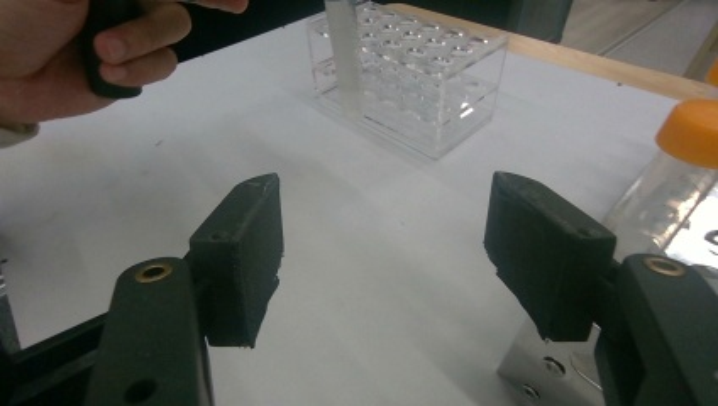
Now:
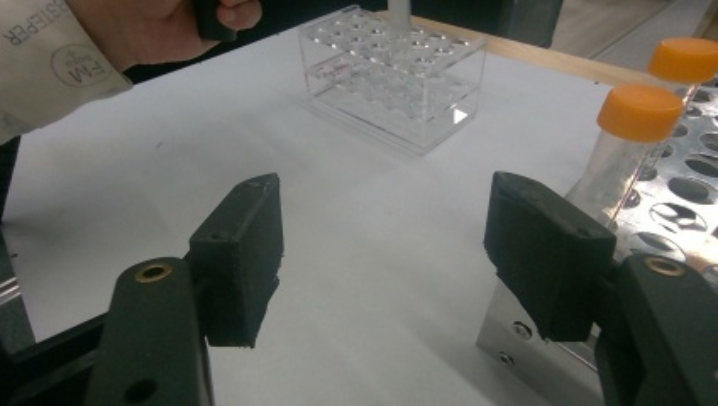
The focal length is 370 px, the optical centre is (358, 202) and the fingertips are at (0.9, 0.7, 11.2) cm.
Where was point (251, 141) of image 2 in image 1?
[254, 140]
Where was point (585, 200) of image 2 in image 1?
[629, 224]
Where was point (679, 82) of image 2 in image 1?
out of view
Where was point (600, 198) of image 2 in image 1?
[647, 223]
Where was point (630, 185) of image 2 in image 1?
[688, 211]
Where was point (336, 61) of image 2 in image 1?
[345, 58]
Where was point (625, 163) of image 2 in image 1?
[682, 186]
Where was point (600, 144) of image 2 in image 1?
[655, 165]
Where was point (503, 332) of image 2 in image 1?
[531, 366]
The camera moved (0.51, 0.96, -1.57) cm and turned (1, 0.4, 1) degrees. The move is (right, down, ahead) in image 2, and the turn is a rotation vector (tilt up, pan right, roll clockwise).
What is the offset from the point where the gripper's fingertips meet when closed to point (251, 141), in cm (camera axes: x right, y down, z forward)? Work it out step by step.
In image 1: (254, 140)
Lens distortion: small
With the camera's turn undone = (254, 140) rotated by (-1, -0.4, -1) degrees = (250, 148)
Shift in y = 148 - 141 = 7 px, too small to triangulate
Depth by eye ~ 34.0 cm
Right of the camera = (x - centre x) * depth / focal length = (251 - 358) * 34.0 / 370 = -9.8 cm
Down from the camera = (y - centre y) * depth / focal length = (141 - 202) * 34.0 / 370 = -5.6 cm
From the fingertips = (right, down, depth) - fingertips = (-9.8, -5.6, 34.0) - (0.9, 0.7, 11.2) = (-10.7, -6.3, 22.8) cm
If I closed now, would that point be between the fingertips? no
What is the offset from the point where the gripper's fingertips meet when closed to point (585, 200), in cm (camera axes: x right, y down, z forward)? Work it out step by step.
In image 1: (629, 224)
Lens distortion: small
With the camera's turn undone = (629, 224) rotated by (-1, -0.4, -1) degrees = (626, 226)
Shift in x = 626 - 585 = 41 px
Pixels from centre = 626 - 358 = 268 px
Depth = (focal length * move right - pixels from centre * move ahead) / shift = (370 * 0.51 - 268 * (-1.57)) / 41 = (188.7 - (-420.76)) / 41 = 609.46 / 41 = 14.9 cm
Right of the camera ~ 9.3 cm
Down from the camera ~ -0.1 cm
From the fingertips = (right, down, depth) - fingertips = (9.3, -0.1, 14.9) - (0.9, 0.7, 11.2) = (8.4, -0.8, 3.7) cm
If I closed now, would that point be between the fingertips? no
